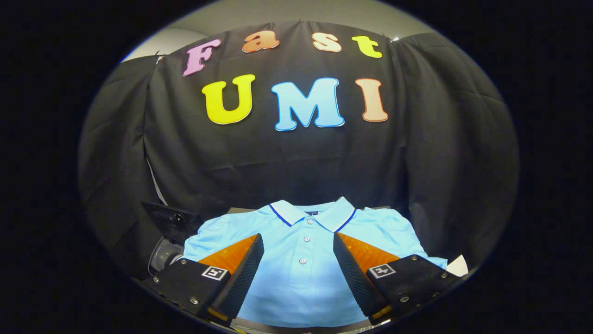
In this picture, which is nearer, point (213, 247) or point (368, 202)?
point (213, 247)

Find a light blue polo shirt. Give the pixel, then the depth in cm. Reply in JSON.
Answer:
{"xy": [303, 278], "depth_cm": 15.0}

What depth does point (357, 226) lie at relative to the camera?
0.228 m

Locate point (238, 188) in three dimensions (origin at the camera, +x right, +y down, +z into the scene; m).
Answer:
(-0.376, 0.106, 0.852)

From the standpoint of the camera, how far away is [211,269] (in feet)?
0.220

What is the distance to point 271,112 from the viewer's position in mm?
727

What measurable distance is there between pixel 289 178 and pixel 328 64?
2.582 feet

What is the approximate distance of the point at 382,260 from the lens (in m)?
0.083

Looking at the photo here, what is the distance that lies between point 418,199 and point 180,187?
1.413 meters

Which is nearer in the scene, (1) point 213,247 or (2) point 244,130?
(1) point 213,247

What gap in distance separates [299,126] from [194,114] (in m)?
0.629

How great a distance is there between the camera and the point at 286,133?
2.511ft

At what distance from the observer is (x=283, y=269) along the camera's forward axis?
0.165 meters

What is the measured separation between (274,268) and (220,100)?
89.3 centimetres

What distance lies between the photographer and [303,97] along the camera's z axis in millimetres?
689

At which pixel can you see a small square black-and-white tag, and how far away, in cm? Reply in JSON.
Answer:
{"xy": [215, 272], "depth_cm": 6.4}

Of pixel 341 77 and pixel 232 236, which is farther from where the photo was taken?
pixel 341 77

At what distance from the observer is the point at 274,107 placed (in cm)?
71.8

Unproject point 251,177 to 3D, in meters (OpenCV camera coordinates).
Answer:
(-0.286, 0.029, 0.840)
